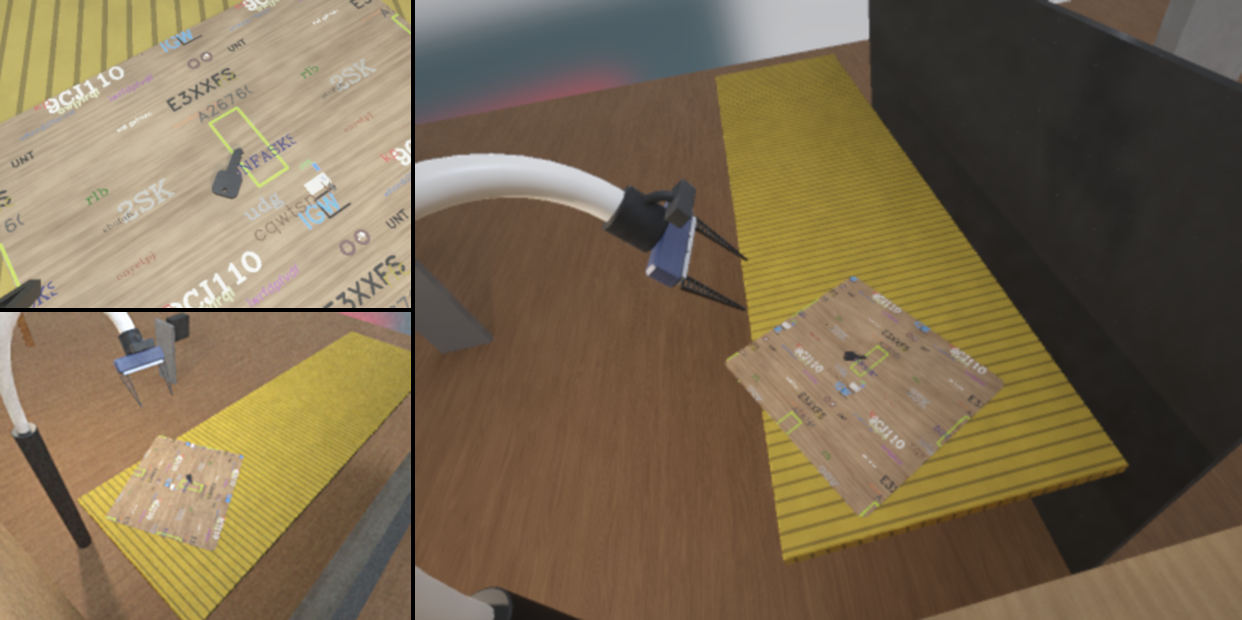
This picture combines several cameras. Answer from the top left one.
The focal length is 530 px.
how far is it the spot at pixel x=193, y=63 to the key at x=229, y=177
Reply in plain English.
A straight line from the spot at pixel x=193, y=63 to the key at x=229, y=177 would be 12.3 cm long.

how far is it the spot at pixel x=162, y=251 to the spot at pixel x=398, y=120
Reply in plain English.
A straight line from the spot at pixel x=162, y=251 to the spot at pixel x=398, y=120 would be 22.0 cm long.

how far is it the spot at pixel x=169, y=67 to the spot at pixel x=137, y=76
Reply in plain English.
A straight line from the spot at pixel x=169, y=67 to the spot at pixel x=137, y=76 would be 2.9 cm long.

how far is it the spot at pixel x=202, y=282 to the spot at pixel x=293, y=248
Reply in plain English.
A straight line from the spot at pixel x=202, y=282 to the spot at pixel x=293, y=248 would be 7.0 cm long.

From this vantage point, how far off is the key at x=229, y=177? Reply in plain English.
The range from the camera to the key at x=229, y=177 is 41.8 cm.

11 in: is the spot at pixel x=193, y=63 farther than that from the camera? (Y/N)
Y

